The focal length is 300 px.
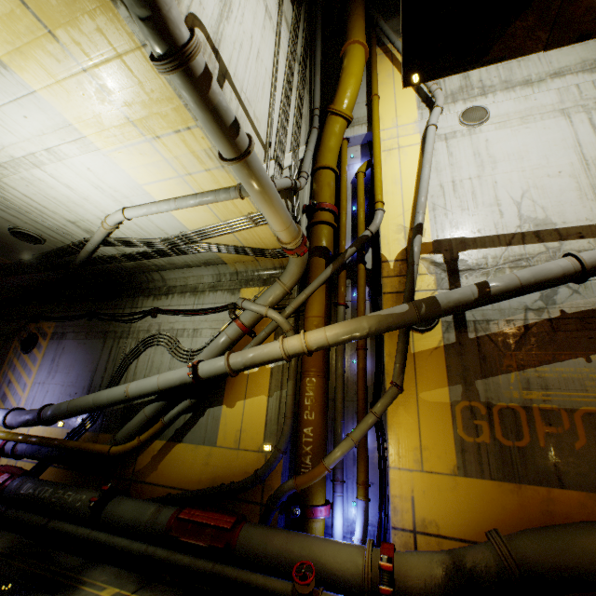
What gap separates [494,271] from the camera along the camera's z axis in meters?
7.16

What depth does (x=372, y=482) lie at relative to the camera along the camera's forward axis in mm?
6730

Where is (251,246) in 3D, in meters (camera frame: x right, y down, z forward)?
(-1.29, -1.45, 8.34)

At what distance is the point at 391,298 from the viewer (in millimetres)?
7727

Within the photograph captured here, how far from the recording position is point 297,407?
25.9 ft

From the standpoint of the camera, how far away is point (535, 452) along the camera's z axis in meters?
5.69

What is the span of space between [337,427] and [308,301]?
3.27 m

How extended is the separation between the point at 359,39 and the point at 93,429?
15088 millimetres

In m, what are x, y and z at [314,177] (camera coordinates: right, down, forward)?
(0.55, -4.04, 9.98)

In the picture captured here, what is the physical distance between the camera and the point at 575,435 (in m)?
5.61

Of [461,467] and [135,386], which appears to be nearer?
[461,467]

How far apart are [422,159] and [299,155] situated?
12.2ft

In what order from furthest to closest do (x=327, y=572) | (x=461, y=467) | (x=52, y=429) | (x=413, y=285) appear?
(x=52, y=429) → (x=413, y=285) → (x=461, y=467) → (x=327, y=572)

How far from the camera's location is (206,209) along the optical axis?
6.94 m

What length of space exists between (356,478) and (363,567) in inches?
78.5

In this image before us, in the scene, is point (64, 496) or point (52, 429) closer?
point (64, 496)

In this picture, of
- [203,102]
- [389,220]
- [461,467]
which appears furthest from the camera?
[389,220]

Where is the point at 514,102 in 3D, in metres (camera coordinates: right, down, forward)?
(6.36, -5.73, 8.75)

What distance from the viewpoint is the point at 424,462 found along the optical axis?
6.20 meters

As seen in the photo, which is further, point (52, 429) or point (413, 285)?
point (52, 429)

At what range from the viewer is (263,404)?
776 cm

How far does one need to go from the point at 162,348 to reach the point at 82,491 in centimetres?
394

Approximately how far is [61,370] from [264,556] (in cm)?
959
